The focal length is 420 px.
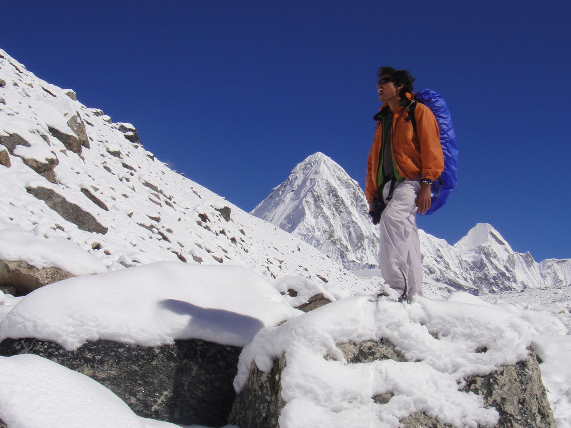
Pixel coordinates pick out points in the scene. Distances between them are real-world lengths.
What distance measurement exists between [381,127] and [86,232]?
28.2 feet

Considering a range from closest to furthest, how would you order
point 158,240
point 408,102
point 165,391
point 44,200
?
point 165,391 < point 408,102 < point 44,200 < point 158,240

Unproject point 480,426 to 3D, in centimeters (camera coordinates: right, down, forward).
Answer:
(124, 134, 264)

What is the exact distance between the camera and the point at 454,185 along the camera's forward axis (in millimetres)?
3826

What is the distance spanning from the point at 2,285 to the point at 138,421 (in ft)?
13.3

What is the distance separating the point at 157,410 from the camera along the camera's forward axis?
3.16 metres

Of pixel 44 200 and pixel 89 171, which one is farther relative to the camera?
pixel 89 171

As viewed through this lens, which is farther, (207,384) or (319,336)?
(207,384)

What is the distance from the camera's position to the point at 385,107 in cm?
419

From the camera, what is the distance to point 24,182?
1067 centimetres

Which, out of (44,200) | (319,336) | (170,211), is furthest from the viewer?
(170,211)

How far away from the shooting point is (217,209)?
983 inches

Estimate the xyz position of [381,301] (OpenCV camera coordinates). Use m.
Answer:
(0.69, 0.64, 3.03)

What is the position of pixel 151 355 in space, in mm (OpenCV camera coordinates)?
(-1035, 1097, 3254)

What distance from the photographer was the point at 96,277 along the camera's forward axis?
12.0 feet

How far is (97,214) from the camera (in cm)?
1185

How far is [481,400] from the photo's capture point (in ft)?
8.90

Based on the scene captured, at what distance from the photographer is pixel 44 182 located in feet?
36.4

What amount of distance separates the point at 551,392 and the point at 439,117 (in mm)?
3179

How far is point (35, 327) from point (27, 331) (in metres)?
0.07

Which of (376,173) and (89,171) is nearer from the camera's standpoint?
(376,173)

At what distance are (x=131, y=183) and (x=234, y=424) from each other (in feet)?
53.5

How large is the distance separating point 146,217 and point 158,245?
243 centimetres
